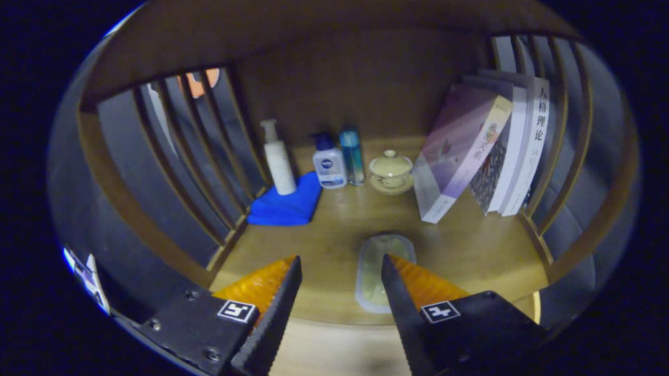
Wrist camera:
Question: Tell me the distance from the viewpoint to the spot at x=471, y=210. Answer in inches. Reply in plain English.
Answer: The distance between the lens and the spot at x=471, y=210 is 11.4 in.

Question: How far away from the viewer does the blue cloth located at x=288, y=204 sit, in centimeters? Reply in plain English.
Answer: Relative to the camera, the blue cloth located at x=288, y=204 sits at a depth of 37.7 cm.

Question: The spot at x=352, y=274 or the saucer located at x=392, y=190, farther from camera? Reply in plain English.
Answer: Of the spot at x=352, y=274 and the saucer located at x=392, y=190, the more distant from the viewpoint is the saucer located at x=392, y=190.

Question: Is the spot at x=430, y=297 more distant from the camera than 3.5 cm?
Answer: Yes

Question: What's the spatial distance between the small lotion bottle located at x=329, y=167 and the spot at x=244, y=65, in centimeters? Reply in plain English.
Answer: The distance of the small lotion bottle located at x=329, y=167 from the spot at x=244, y=65 is about 30.6 cm.

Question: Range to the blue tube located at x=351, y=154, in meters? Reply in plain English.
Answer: The blue tube located at x=351, y=154 appears at a camera distance of 0.377 m.

